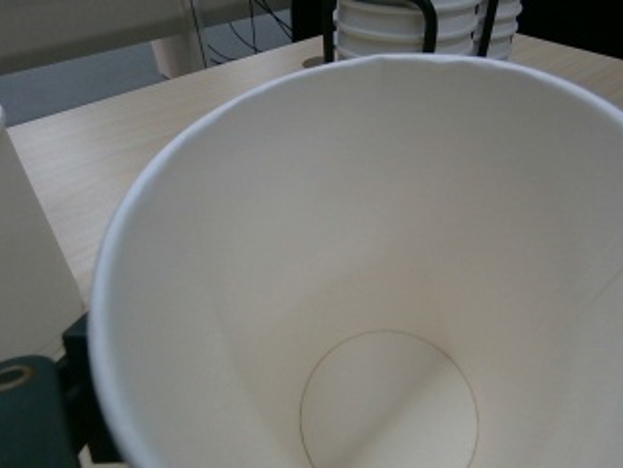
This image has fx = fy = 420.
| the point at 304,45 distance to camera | 21 in |
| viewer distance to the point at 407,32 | 8 in |
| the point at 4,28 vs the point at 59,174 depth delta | 35 in |
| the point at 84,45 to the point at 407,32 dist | 57 in |
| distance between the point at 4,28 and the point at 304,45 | 45 in |
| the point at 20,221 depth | 7 in |
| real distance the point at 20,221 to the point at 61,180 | 7 in |
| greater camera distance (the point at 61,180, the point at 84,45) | the point at 84,45 |
